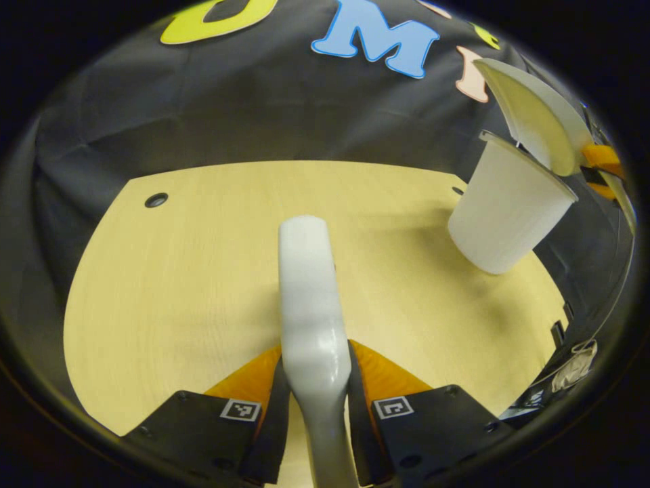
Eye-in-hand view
Report the depth value at the spot at 132,231. (in centimeters)
=> about 27.6 cm
I'd like the distance from the camera to the spot at 286,182. (in centimeters)
=> about 44.0 cm
How far does the wooden desktop seen at 186,291 lie from the point of view of this shot? (in centimeters)
=> about 23.5 cm
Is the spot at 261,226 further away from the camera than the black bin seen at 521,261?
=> I don't see the black bin anywhere in the frame.
